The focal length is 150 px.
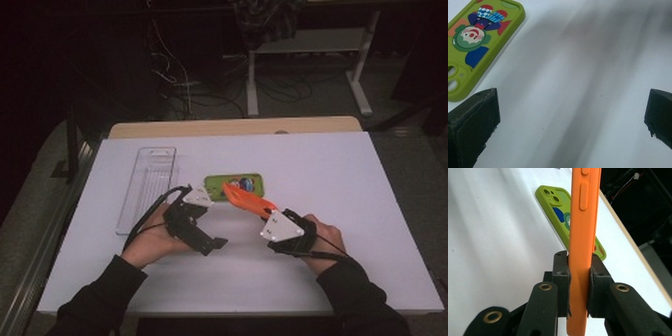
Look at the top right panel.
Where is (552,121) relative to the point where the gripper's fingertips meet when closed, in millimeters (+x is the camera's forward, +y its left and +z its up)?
(44, 16, -31)

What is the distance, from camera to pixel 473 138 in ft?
0.21

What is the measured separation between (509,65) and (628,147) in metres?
0.16

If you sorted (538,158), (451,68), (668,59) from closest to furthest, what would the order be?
(538,158) < (451,68) < (668,59)

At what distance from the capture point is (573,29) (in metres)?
0.21

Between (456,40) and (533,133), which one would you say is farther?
(456,40)

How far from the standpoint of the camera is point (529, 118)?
158 millimetres

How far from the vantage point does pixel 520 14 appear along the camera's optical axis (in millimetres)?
200

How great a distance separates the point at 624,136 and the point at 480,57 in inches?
7.03

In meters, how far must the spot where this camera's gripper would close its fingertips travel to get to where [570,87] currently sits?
0.06

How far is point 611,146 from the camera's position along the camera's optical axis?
15.0 cm

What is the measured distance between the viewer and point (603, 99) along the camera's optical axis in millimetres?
169

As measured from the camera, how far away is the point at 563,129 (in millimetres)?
155

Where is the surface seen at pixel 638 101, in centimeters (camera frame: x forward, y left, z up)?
(16.9, -8.7, -2.0)

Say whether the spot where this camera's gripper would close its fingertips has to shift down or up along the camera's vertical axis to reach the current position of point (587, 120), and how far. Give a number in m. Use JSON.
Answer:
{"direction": "down", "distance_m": 0.031}

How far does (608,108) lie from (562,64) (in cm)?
7.4

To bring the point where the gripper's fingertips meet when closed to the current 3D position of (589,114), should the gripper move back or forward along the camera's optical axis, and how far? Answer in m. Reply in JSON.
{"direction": "forward", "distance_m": 0.048}

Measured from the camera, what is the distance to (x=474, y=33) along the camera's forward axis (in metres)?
0.19

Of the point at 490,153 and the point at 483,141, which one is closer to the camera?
the point at 483,141

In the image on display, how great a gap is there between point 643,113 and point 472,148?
163 mm

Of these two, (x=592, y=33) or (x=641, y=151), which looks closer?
(x=641, y=151)

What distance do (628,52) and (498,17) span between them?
0.17 meters

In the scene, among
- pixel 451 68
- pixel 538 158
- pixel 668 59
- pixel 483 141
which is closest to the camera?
pixel 483 141

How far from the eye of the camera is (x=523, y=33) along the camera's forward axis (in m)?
0.20

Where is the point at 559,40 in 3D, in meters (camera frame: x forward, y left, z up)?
(0.199, 0.001, 0.057)

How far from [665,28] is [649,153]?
0.17 m

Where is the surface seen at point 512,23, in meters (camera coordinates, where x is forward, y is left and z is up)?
(0.193, 0.060, 0.077)
